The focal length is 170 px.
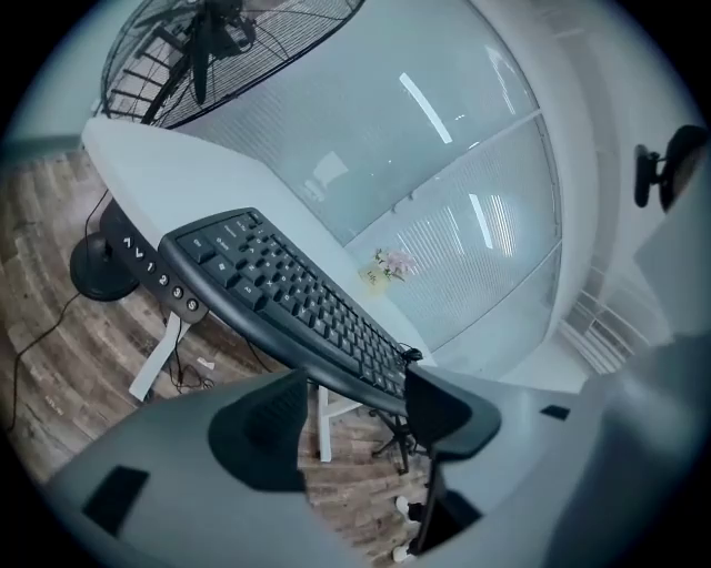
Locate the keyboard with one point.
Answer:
[289,293]

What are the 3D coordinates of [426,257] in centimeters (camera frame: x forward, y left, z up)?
(80.0, -34.7, 13.0)

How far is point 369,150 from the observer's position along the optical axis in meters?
0.54

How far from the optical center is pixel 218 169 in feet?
0.61

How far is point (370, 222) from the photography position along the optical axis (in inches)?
26.79

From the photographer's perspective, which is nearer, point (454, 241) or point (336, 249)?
point (336, 249)

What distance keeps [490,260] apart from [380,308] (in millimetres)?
872

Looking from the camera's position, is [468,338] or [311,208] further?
[468,338]

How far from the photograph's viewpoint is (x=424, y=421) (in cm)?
6.4

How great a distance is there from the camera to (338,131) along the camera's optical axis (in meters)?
0.49

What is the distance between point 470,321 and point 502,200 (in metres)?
0.87

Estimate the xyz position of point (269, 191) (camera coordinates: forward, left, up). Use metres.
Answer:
(0.343, 0.210, 0.222)

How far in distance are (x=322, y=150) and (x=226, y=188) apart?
50.1 cm

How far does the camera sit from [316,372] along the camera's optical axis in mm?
116

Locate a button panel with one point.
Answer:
(156, 272)

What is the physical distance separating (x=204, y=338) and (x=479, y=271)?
1.58m

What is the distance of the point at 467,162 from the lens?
0.59m

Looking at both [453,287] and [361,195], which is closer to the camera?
[361,195]

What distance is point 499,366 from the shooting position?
1.82 meters
